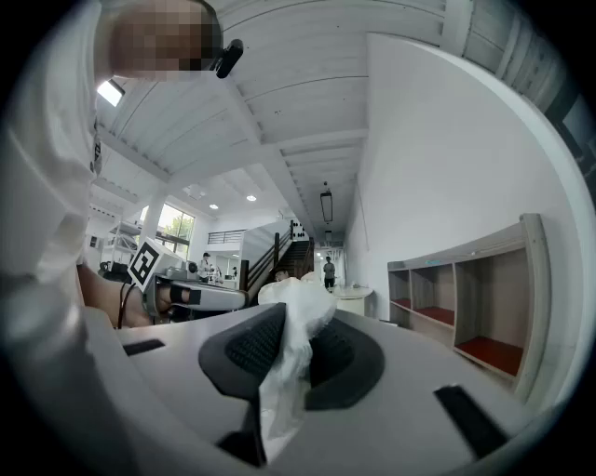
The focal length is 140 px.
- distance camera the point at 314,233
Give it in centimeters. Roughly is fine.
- 480 centimeters.
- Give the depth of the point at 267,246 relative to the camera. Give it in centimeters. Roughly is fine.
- 452 centimeters.
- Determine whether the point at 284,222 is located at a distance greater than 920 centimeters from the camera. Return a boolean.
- False
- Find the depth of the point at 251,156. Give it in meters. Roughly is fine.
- 1.59 meters.
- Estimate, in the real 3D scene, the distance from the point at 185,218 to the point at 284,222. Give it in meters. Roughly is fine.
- 5.19 meters.
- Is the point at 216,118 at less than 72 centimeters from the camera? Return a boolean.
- False
